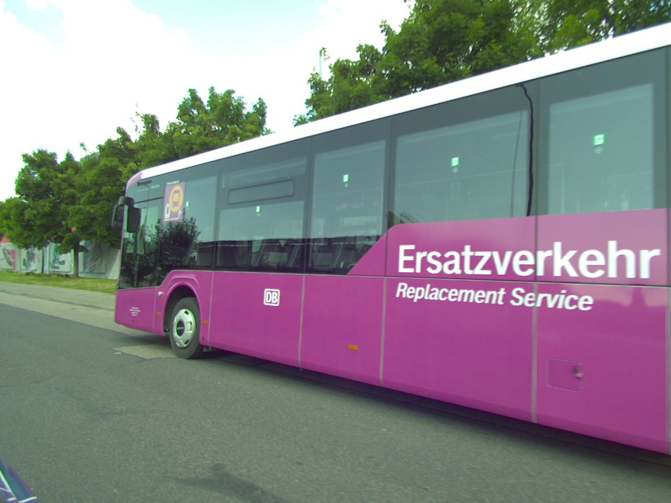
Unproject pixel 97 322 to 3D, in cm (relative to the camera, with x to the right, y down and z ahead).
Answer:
(-611, 176, 1115)

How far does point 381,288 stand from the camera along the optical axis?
4386 mm

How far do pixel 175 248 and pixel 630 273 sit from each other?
674 cm

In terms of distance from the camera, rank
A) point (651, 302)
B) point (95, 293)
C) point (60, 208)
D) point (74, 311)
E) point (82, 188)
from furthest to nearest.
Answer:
1. point (60, 208)
2. point (82, 188)
3. point (95, 293)
4. point (74, 311)
5. point (651, 302)

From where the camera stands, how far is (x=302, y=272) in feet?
16.5

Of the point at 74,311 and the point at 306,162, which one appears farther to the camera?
the point at 74,311

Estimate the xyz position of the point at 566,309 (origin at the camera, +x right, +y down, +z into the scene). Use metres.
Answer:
(1.75, 0.43, 3.28)

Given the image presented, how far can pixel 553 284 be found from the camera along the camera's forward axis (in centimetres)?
336

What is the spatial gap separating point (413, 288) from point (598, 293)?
154cm

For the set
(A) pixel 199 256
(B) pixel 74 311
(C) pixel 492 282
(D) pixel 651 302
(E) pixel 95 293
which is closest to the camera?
(D) pixel 651 302

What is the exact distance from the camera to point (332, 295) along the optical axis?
15.7ft

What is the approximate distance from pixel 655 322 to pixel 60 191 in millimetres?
32236

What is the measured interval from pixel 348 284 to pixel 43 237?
30862 mm

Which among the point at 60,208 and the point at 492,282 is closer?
the point at 492,282

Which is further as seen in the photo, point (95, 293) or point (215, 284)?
point (95, 293)

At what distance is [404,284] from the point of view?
4.23 m

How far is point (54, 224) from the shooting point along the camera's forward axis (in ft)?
91.9

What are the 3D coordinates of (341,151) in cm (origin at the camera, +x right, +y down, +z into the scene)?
(7, -113, 503)

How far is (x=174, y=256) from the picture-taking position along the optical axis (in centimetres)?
776

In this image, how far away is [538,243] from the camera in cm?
346

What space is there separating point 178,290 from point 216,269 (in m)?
1.51

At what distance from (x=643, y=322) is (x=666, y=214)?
2.41ft

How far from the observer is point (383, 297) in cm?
433
